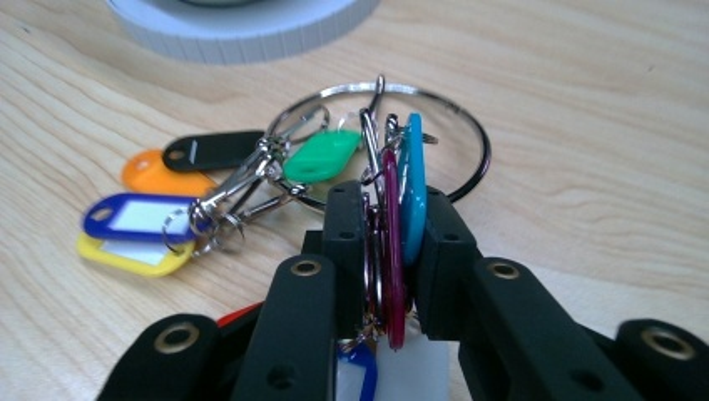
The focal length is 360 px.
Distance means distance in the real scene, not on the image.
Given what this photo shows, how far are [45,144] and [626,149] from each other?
0.256 m

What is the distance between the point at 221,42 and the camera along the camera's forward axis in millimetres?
177

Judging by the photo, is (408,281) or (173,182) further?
(173,182)

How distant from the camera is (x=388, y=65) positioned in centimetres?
18.5

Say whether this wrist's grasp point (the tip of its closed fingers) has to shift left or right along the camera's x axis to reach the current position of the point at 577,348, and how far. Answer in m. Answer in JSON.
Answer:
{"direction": "right", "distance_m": 0.023}

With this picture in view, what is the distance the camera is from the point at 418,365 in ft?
0.365

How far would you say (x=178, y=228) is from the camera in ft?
0.415

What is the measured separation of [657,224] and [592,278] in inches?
1.52

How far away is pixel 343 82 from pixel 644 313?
152mm

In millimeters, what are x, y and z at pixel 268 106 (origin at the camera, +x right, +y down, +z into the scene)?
(-40, -44, 171)

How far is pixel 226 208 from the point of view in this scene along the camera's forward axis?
5.31 inches

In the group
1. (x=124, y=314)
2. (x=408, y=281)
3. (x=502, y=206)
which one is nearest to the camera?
(x=408, y=281)

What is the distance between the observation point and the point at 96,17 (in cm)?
20.7

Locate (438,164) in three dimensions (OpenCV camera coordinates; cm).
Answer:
(3.6, -1.5, 15.3)

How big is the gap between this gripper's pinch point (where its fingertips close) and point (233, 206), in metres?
0.057

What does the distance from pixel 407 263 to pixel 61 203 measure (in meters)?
0.143

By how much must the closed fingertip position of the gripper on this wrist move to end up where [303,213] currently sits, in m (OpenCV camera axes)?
(-0.028, -0.002, 0.023)

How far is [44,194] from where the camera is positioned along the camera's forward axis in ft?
0.482

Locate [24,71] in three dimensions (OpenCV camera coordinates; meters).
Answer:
(-0.168, -0.066, 0.185)

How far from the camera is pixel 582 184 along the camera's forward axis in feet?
0.487

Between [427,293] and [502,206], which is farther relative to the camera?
[502,206]

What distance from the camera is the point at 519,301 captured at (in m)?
0.061

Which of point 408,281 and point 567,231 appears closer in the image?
point 408,281

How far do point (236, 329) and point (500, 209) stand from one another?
112 mm

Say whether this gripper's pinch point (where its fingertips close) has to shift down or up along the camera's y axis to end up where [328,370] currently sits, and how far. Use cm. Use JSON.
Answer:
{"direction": "down", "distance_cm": 1.6}

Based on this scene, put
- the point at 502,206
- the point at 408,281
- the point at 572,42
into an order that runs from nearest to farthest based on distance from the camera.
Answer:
the point at 408,281 < the point at 502,206 < the point at 572,42
